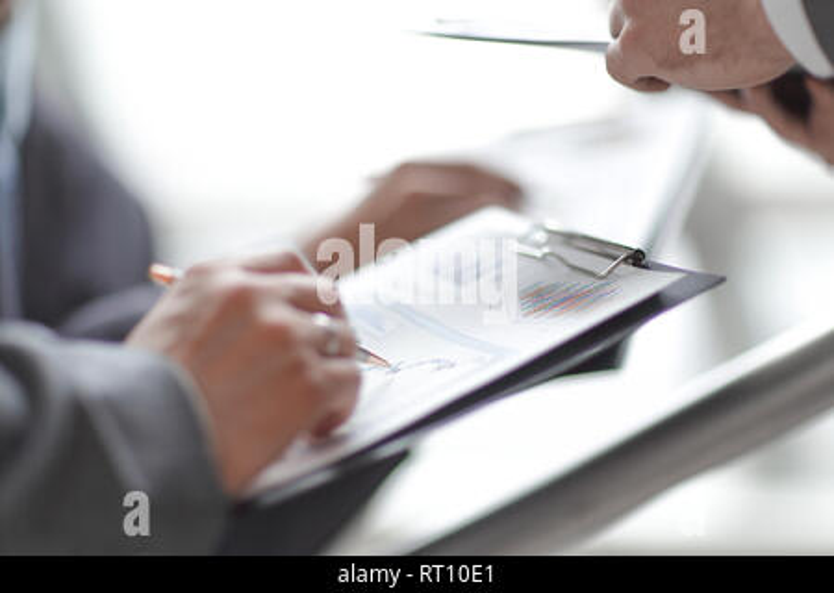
**Question:** Work out how far the pen at 176,275 is from the metal clip on clipboard at 577,241.
1: 9 inches 2: 15 inches
**Answer:** 1

**Question:** Work out how far the white paper document at 462,325 is from the clipboard at 527,373.
1: 5 inches 2: 3 inches
**Answer:** 2

**Question:** Work out how far the point at 139,382 is from the point at 729,380.
1: 22 inches 2: 11 inches
**Answer:** 2

